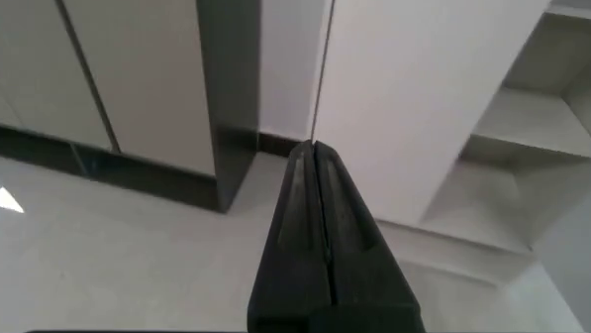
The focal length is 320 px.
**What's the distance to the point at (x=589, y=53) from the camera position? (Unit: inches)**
24.1

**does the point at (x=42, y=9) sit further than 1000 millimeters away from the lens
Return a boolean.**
False

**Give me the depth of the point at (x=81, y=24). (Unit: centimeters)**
51.1

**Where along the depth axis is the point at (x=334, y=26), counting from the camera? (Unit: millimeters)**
430

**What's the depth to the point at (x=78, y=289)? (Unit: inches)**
25.1

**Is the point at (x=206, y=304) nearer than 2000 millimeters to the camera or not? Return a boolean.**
True

